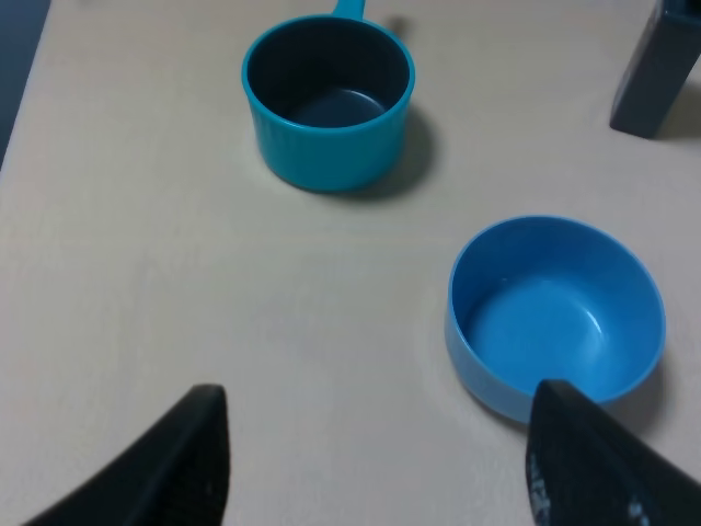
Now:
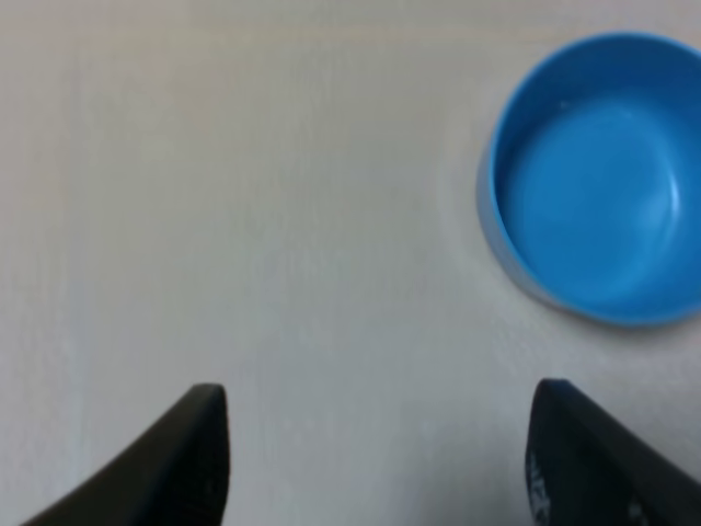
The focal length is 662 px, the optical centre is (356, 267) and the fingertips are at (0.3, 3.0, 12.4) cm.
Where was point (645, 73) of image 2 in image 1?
[558, 249]
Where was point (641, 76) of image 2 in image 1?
[555, 252]
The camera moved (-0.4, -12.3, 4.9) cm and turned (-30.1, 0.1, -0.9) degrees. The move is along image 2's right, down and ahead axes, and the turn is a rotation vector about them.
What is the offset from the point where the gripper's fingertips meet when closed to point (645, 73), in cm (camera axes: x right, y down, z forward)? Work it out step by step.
In image 1: (558, 249)
Lens distortion: small
Without the rotation = (558, 249) rotated by (30.1, -0.1, 0.9) degrees = (595, -137)
Shift in y = -137 - 73 = -210 px
Pixels from centre = -137 - 267 = -404 px
Depth = (focal length * move down - pixels from centre * move ahead) / shift = (662 * (-12.3) - (-404) * 4.9) / (-210) = (-8142.6 - (-1979.6)) / (-210) = -6163 / (-210) = 29.3 cm
Right of the camera: about 12.6 cm
Down from the camera: about -8.4 cm
From the fingertips = (right, down, depth) - fingertips = (12.6, -8.4, 29.3) - (0.3, 3.0, 12.4) = (12.3, -11.4, 16.9) cm
Between the fingers? no
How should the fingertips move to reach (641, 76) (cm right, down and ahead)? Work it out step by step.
In image 1: (555, 252)
Lens distortion: small
Without the rotation = (555, 252) rotated by (30.1, -0.1, 0.9) degrees = (591, -133)
Shift in y = -133 - 76 = -209 px
Pixels from centre = -133 - 267 = -400 px
Depth = (focal length * move down - pixels from centre * move ahead) / shift = (662 * (-12.3) - (-400) * 4.9) / (-209) = (-8142.6 - (-1960)) / (-209) = -6182.6 / (-209) = 29.6 cm
Right of the camera: about 12.6 cm
Down from the camera: about -8.4 cm
From the fingertips = (right, down, depth) - fingertips = (12.6, -8.4, 29.6) - (0.3, 3.0, 12.4) = (12.3, -11.4, 17.2) cm
Between the fingers? no
